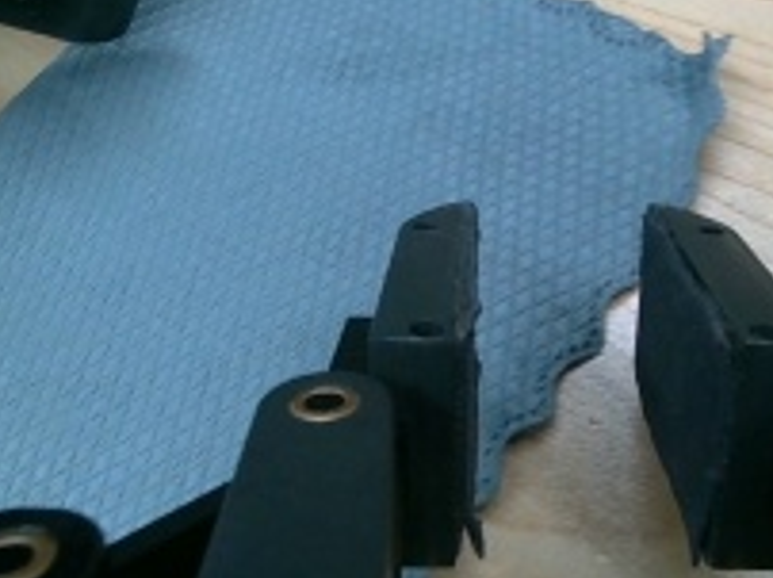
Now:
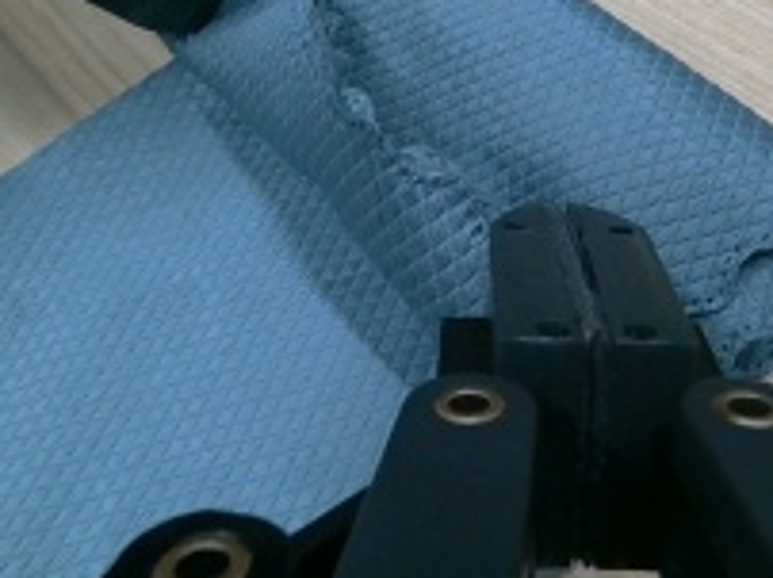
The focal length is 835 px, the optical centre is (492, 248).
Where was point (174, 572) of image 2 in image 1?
on the gripper
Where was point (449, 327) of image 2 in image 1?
on the gripper
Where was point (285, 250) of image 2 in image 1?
out of view
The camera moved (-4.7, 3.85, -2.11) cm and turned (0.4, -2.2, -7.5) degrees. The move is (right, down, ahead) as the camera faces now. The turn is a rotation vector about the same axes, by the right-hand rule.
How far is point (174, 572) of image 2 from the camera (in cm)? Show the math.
In image 1: it moves with the camera, so can't triangulate
Estimated depth ~ 5.6 cm
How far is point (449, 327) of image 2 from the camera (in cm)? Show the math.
In image 1: it moves with the camera, so can't triangulate
Estimated depth ~ 8.7 cm
